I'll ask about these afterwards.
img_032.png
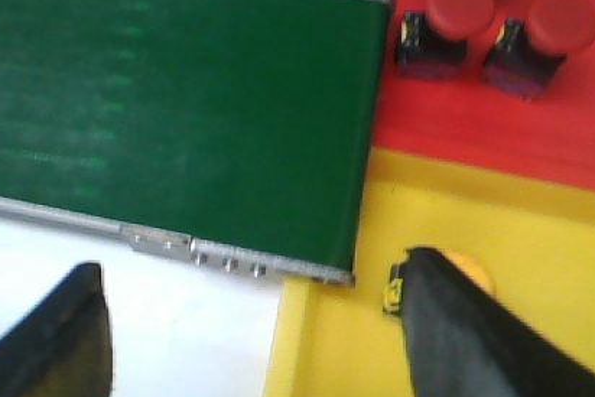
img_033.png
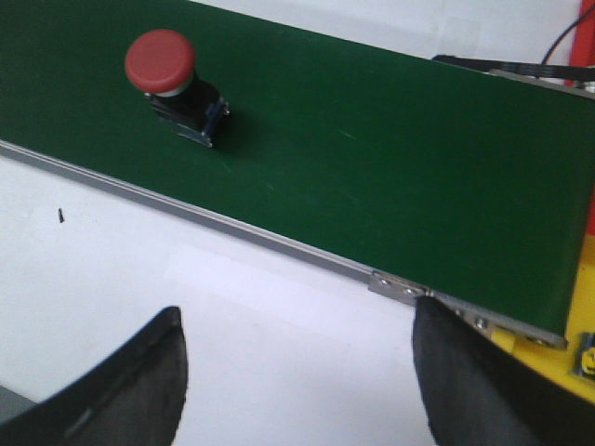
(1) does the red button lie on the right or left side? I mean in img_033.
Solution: Left.
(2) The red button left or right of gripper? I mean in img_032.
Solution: Right.
